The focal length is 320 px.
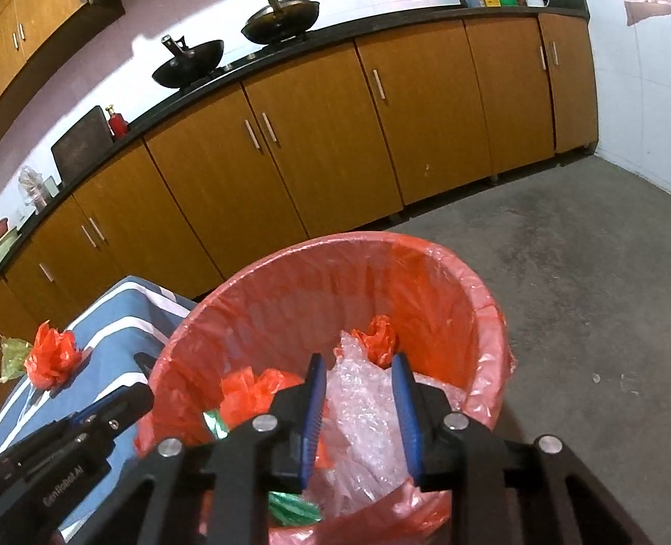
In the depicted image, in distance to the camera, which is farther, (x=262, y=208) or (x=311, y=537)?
(x=262, y=208)

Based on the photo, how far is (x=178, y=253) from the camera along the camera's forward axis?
1113mm

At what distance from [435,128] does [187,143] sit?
85.8cm

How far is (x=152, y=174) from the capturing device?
36.61 inches

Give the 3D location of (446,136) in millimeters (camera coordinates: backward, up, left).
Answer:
(-1039, 505, -400)

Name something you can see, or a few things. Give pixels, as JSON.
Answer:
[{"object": "clear bubble wrap", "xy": [365, 414]}, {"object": "yellow-green scrap", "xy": [13, 357]}]

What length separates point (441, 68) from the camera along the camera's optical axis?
0.885 metres

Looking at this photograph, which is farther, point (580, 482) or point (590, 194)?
point (590, 194)

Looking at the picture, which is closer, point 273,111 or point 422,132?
point 273,111

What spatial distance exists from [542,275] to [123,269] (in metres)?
1.499

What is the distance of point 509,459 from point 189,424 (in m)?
0.253

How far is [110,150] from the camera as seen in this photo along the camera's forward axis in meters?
0.835

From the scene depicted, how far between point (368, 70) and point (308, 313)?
889 mm

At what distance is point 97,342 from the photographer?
12.85 inches

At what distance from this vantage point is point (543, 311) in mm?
687

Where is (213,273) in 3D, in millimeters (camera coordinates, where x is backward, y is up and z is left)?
(-1192, -1, 482)

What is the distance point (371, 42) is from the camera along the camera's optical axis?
820mm

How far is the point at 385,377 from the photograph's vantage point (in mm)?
222
